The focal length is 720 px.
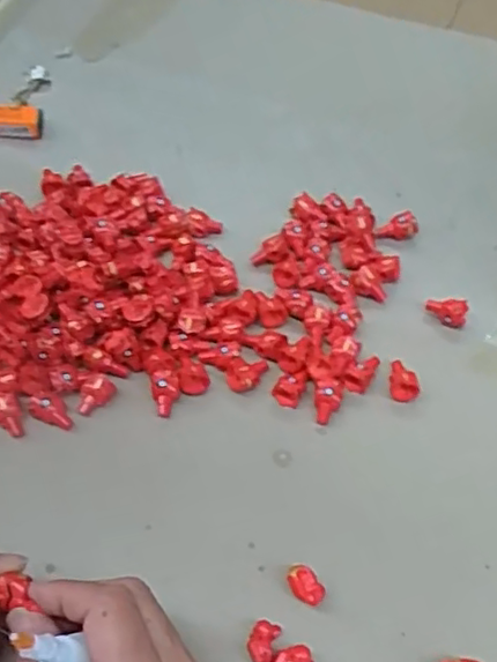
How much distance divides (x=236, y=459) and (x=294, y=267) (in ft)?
0.44

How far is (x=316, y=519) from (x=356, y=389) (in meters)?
0.08

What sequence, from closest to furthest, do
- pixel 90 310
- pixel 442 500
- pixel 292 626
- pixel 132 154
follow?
pixel 292 626 → pixel 442 500 → pixel 90 310 → pixel 132 154

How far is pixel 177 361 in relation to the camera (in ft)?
1.39

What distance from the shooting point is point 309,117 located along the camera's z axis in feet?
1.73

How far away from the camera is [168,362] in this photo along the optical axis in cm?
41.8

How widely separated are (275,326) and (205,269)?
0.183 ft

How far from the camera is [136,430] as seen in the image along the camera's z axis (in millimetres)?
405

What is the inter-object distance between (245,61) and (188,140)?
0.07m

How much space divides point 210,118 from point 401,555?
33.6cm

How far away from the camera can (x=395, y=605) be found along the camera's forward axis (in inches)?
13.63

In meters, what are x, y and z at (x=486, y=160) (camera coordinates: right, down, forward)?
(0.172, -0.122, 0.531)

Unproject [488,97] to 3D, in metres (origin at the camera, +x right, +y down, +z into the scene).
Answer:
(0.182, -0.174, 0.561)

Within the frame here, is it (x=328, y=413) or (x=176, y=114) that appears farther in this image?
(x=176, y=114)

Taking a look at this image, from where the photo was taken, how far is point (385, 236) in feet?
1.60

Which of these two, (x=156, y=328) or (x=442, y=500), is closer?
(x=442, y=500)

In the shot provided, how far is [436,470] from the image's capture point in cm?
38.8

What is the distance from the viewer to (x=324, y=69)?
535 millimetres

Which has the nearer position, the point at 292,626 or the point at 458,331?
the point at 292,626

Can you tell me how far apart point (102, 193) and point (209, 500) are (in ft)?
0.73

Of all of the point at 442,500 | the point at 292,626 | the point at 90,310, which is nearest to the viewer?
the point at 292,626

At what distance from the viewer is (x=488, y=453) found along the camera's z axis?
39.3cm

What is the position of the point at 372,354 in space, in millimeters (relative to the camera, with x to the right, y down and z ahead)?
(74, 14, 426)
